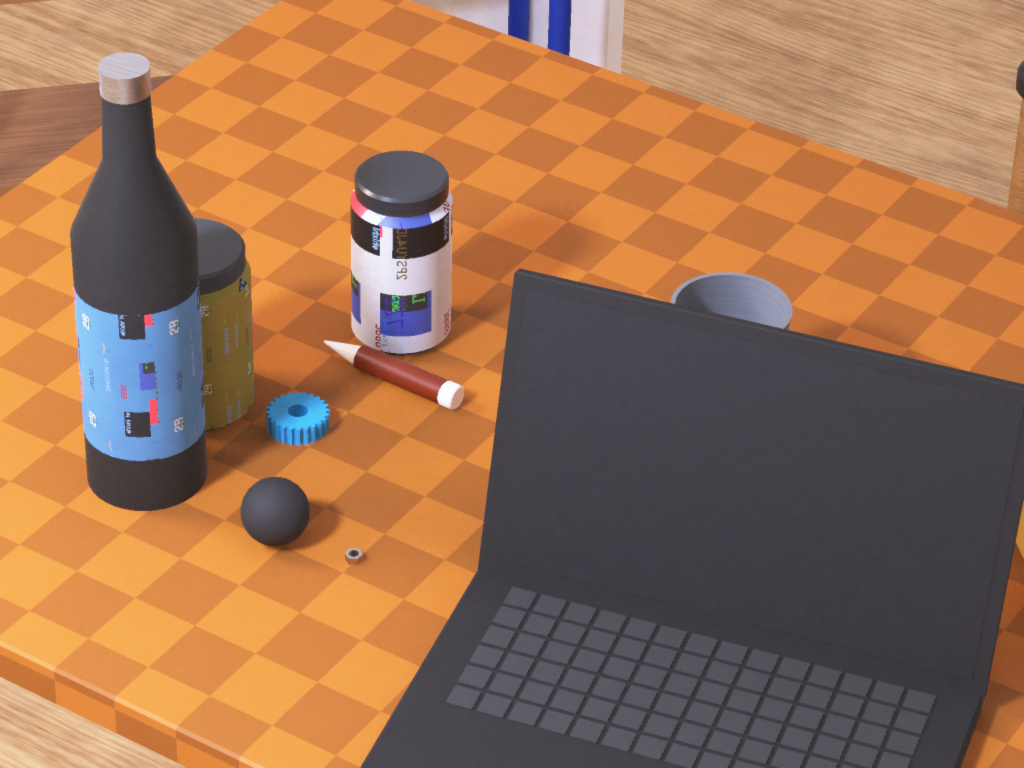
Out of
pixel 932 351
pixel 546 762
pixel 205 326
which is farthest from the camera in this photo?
pixel 932 351

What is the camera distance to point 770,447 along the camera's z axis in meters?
1.885

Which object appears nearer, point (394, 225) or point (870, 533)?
point (870, 533)

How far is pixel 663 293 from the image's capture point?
2.233 m

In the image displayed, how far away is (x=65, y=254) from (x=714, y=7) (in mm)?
2224

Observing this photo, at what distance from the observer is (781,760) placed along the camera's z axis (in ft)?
6.048

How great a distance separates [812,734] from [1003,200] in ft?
7.290

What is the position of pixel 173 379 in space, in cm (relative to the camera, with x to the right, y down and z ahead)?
(-20.6, -0.3, 197.9)

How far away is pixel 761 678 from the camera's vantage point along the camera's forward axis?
1899mm

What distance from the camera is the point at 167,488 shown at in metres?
2.024

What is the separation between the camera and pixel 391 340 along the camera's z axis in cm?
215.4

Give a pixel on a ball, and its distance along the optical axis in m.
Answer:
(275, 511), 1.978 m

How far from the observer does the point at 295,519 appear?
6.506 feet

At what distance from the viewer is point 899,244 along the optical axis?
2288 mm

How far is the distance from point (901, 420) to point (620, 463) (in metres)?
0.174

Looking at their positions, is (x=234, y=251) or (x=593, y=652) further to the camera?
(x=234, y=251)

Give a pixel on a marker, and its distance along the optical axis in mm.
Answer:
(401, 374), 2127 mm

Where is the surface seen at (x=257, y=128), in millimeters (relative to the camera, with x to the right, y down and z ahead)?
(-187, -188, 2390)

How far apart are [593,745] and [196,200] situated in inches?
24.87
